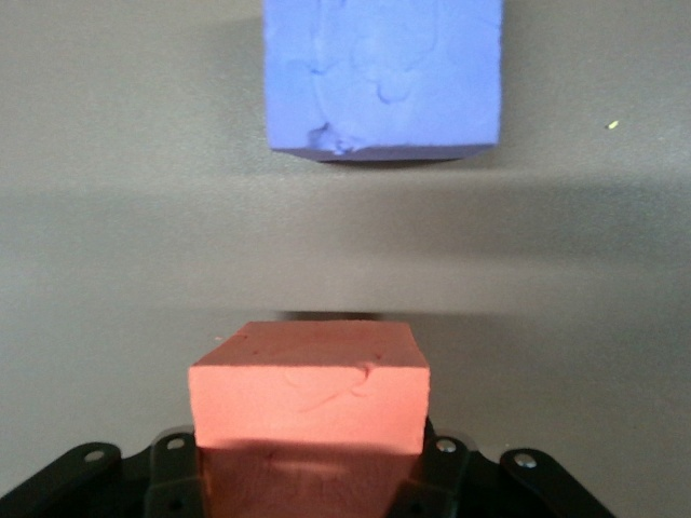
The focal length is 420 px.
Question: Next: point x=311, y=181 or point x=281, y=357, which is closer to the camera?
Answer: point x=281, y=357

Question: If I'm looking through this camera, how far away is point x=176, y=412 (cm)? No need to be exact.
Answer: 20

Question: Please report the distance between the lens and point x=301, y=164. [cm] No need to be exact.
Answer: 17

Question: Compare the depth of point x=273, y=19 and point x=117, y=217; which is closer to the camera?
Answer: point x=273, y=19

Question: Estimate how far from the lens point x=52, y=50 is. [cm] No need to be exact.
Answer: 18

Question: How far is point x=52, y=50 away from point x=176, y=412 (cm)? No need to be exact.
Answer: 17

Question: Could you work out the distance between point x=117, y=217 and point x=311, y=181 (cm)? No need to be exact.
Answer: 9

